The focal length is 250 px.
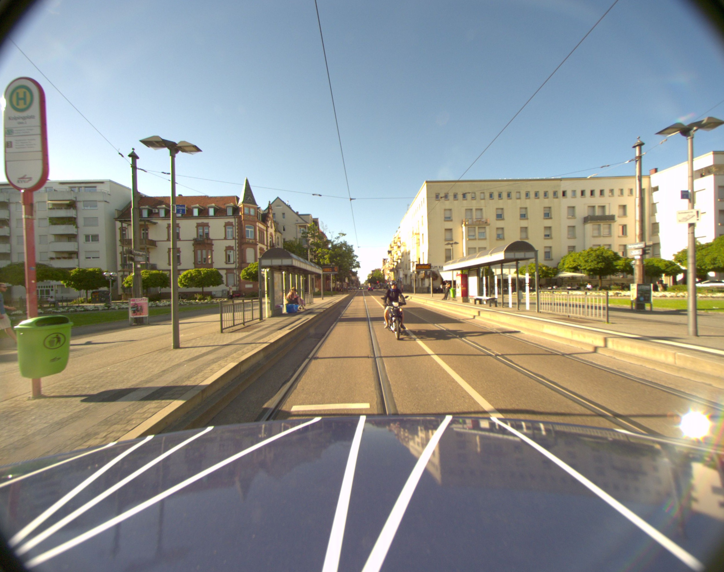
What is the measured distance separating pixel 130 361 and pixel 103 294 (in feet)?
142

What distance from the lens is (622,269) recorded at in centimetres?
3511

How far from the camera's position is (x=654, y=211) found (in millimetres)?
41146

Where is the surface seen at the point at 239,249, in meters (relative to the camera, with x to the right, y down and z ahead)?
(-20.65, -6.49, 42.24)

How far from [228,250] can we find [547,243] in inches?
2075

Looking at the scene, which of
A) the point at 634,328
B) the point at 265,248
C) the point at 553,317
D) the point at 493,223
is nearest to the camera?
the point at 634,328

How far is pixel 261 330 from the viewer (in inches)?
332

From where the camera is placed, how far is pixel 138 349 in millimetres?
6698

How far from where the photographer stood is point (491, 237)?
137ft

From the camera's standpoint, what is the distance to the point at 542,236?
4163 cm

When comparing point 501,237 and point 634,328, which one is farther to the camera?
point 501,237

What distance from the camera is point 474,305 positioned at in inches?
595

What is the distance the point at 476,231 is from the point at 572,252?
49.0ft

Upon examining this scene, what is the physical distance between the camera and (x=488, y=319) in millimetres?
10253

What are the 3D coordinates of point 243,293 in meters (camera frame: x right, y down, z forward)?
(-20.04, 0.79, 42.33)

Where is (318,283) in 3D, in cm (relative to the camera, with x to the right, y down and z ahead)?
(-1186, -148, 6661)

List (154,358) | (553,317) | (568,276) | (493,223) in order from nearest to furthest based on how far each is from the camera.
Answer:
1. (154,358)
2. (553,317)
3. (568,276)
4. (493,223)

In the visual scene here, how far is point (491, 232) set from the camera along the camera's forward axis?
41656 millimetres

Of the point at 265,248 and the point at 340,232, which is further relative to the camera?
the point at 265,248

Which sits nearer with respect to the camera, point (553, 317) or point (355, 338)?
point (355, 338)

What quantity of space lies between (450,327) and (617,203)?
5200 centimetres

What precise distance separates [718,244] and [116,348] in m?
46.5

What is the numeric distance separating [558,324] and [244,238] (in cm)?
4320
